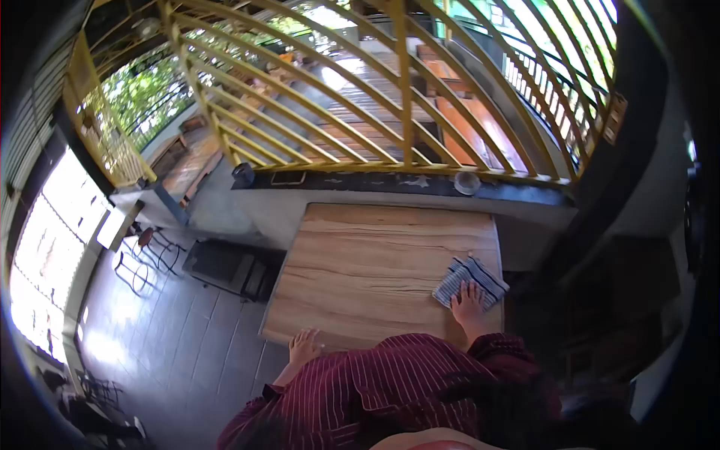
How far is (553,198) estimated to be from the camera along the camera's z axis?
2.444 ft

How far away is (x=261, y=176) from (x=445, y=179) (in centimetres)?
87.7

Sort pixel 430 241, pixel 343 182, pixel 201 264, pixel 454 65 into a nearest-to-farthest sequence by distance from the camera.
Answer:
pixel 454 65 < pixel 430 241 < pixel 343 182 < pixel 201 264

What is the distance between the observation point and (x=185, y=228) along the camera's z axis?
71.36 inches

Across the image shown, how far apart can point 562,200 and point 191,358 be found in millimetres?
2659

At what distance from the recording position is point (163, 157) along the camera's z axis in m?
2.802

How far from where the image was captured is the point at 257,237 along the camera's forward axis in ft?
4.766

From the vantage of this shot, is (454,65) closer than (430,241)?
Yes

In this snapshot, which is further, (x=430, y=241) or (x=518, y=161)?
(x=518, y=161)

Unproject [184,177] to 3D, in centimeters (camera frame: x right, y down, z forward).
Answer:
(-191.6, -48.9, 209.6)

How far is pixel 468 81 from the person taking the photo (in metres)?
0.594

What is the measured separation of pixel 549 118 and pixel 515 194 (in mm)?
370

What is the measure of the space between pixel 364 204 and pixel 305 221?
26.0 centimetres

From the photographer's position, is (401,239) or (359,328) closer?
(359,328)

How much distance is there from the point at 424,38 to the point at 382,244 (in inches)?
28.87

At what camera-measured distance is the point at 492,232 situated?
78.5 cm

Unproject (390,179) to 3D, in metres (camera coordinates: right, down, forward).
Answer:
(0.159, -0.168, 0.933)

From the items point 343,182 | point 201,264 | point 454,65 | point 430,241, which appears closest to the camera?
point 454,65

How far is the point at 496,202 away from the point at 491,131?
1.125 metres

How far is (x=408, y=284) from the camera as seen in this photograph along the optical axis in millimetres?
732

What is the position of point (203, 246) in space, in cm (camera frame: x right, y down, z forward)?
(-134.6, 23.1, 176.4)

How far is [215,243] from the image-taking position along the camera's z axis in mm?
1685

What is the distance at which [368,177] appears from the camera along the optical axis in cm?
96.6
